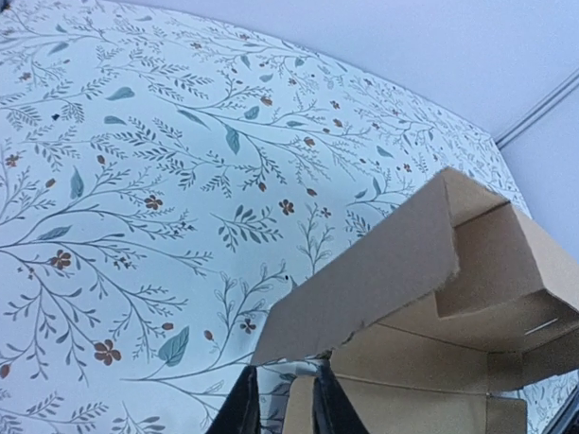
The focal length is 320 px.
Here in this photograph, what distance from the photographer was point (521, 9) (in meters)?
0.428

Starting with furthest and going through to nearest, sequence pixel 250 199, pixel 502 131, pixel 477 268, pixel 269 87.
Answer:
pixel 502 131 → pixel 269 87 → pixel 250 199 → pixel 477 268

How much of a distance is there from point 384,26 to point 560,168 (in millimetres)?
612

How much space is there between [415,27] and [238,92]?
362 millimetres

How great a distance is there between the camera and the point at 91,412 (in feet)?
0.522

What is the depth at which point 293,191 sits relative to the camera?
1.087 feet

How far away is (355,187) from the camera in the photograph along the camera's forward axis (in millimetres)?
378

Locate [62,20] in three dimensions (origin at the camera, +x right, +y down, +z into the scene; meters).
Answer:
(-0.297, -0.257, 0.295)

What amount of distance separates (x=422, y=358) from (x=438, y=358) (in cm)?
2.8

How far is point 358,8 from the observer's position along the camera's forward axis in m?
0.442

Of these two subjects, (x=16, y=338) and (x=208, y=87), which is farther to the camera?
(x=208, y=87)

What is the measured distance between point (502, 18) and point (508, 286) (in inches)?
24.18

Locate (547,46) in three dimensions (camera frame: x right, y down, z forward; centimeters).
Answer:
(59.5, -38.9, 50.5)

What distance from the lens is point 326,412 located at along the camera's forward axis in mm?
68

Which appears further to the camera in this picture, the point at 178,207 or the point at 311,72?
the point at 311,72

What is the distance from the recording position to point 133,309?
20.8 centimetres

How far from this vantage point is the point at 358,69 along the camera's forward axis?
0.549 metres

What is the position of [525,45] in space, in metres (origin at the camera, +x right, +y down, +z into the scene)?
(0.520, -0.374, 0.508)

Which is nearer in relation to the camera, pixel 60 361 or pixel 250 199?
pixel 60 361

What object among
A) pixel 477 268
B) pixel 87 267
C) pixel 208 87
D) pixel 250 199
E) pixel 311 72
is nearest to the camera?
pixel 477 268

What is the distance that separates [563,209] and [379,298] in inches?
33.11

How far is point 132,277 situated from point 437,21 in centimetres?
60.6

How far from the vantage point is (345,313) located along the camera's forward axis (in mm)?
145
